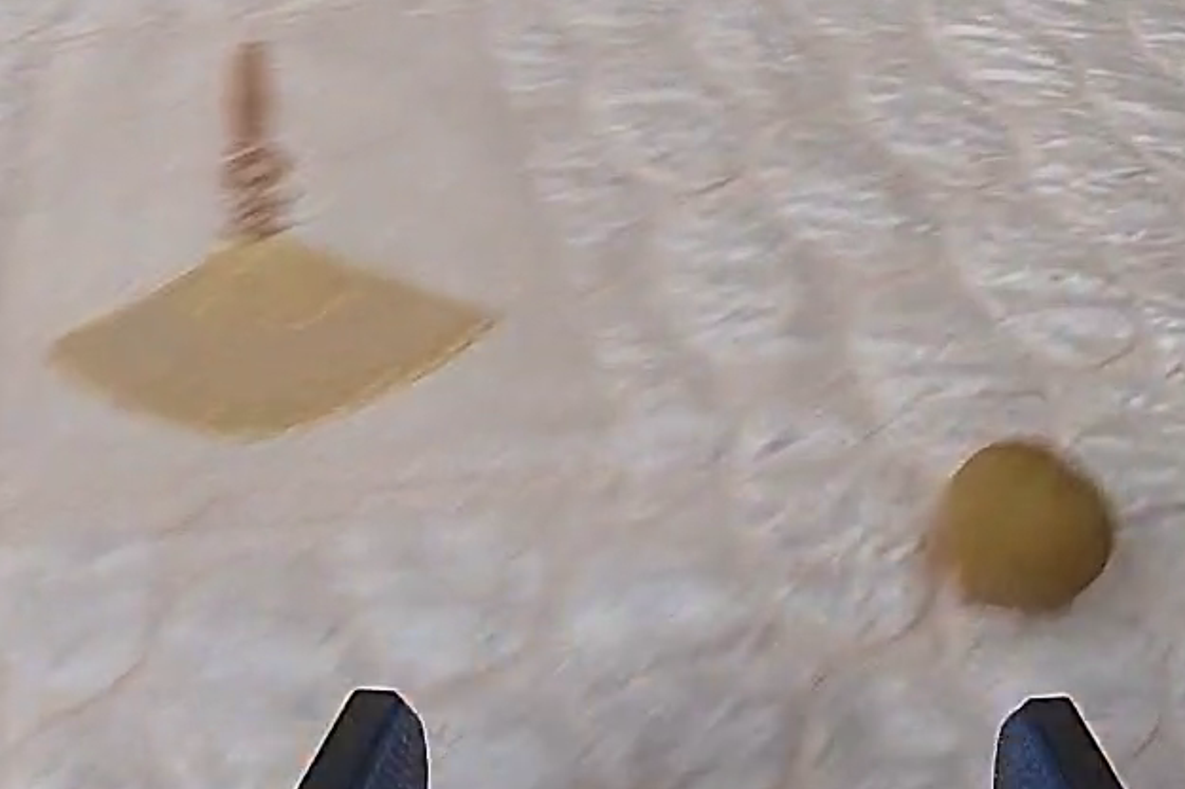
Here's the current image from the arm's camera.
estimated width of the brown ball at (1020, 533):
2.5cm
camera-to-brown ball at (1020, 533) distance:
15.5cm
